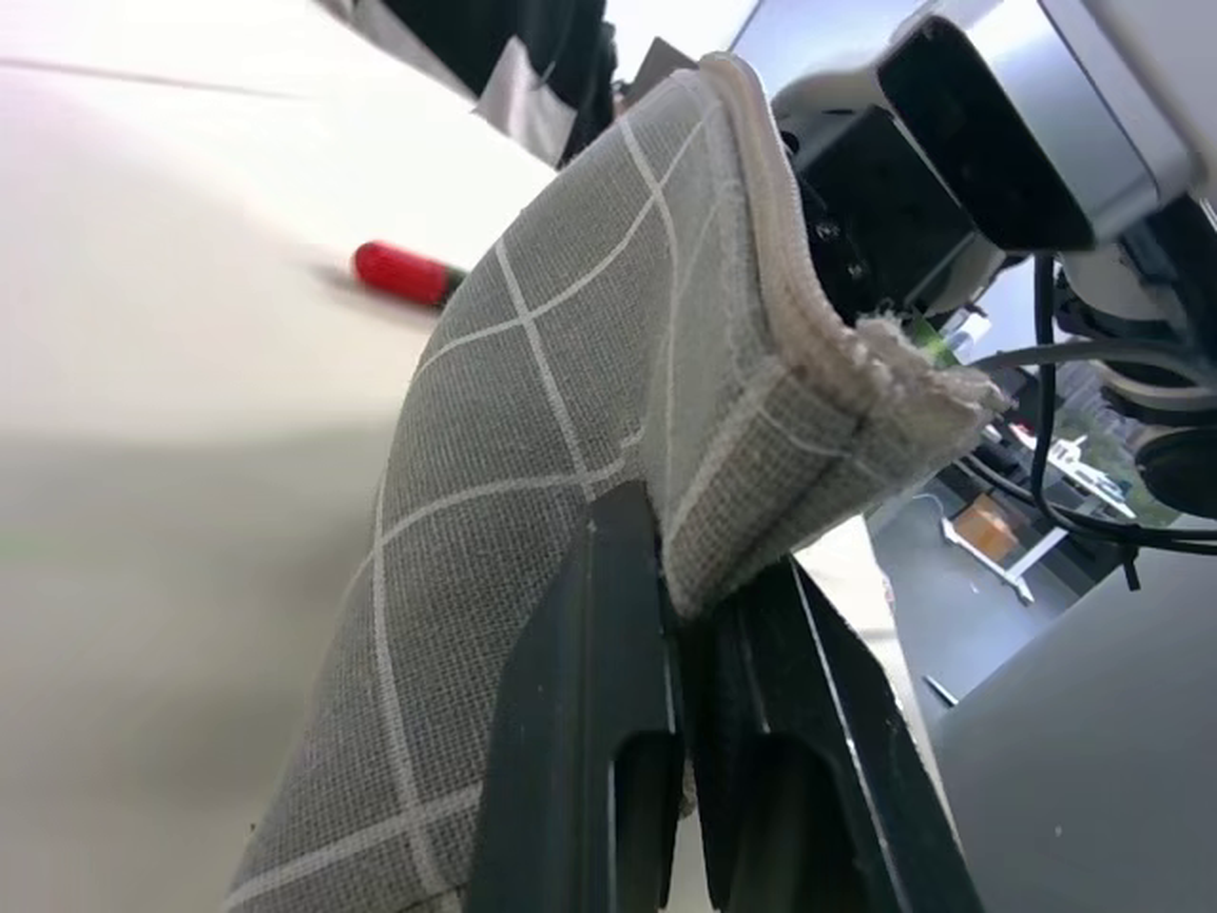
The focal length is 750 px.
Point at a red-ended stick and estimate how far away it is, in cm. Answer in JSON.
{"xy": [404, 271], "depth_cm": 28.7}
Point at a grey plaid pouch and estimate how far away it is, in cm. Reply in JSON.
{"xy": [571, 478], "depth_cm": 10.8}
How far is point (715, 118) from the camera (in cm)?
10.9
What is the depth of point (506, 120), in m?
0.925
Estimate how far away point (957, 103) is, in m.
0.143
